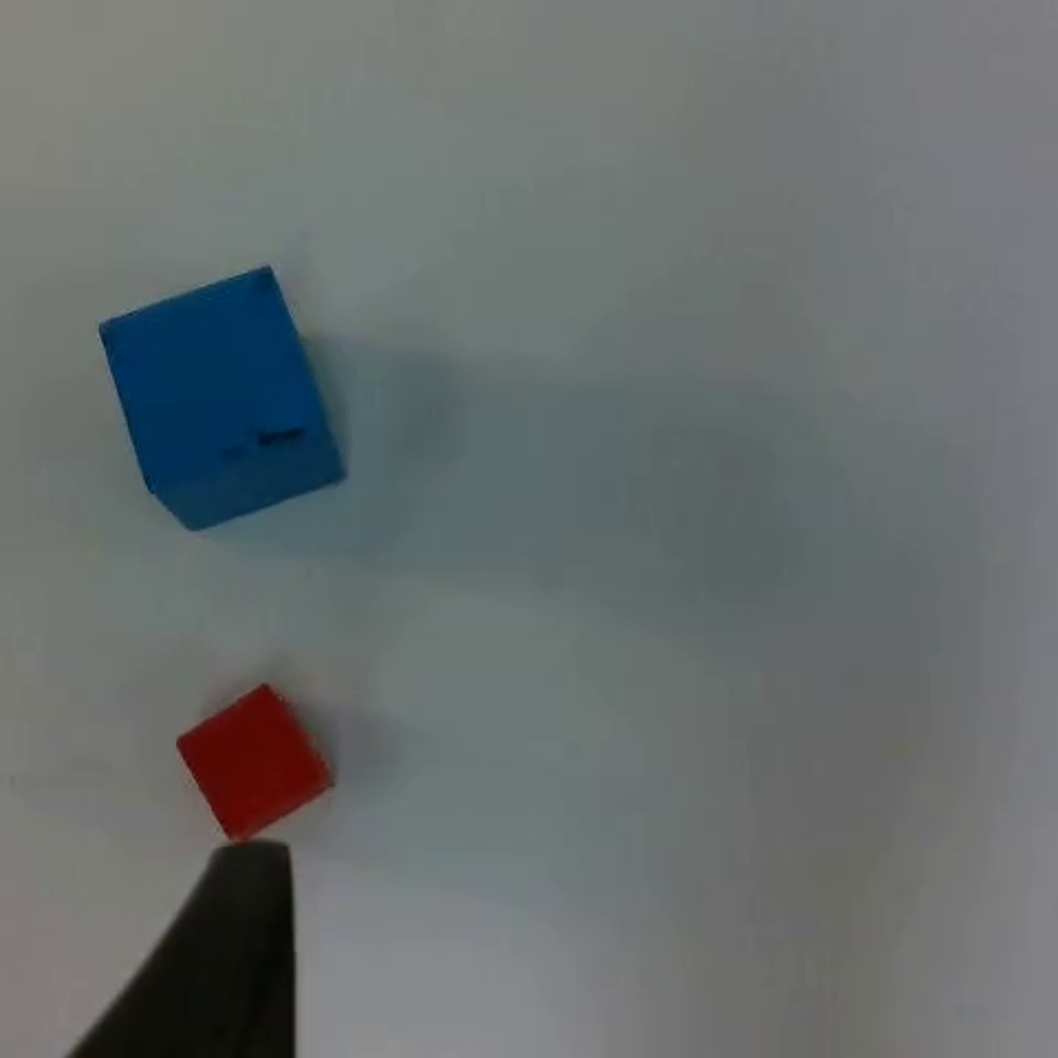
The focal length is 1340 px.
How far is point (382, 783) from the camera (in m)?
0.374
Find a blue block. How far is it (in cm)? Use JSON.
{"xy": [223, 397], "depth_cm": 35.3}
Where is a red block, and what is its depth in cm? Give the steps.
Pixel: (256, 759)
Edge pixels: (222, 709), (287, 816)
Apparent size = √((287 - 222)² + (816 - 709)²) = 125 px
Real size ≈ 3.4 cm
Depth = focal length × real size / apparent size = 1340 × 3.4 / 125 = 36.4 cm
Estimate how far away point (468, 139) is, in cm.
42.0
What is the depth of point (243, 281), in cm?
36.2
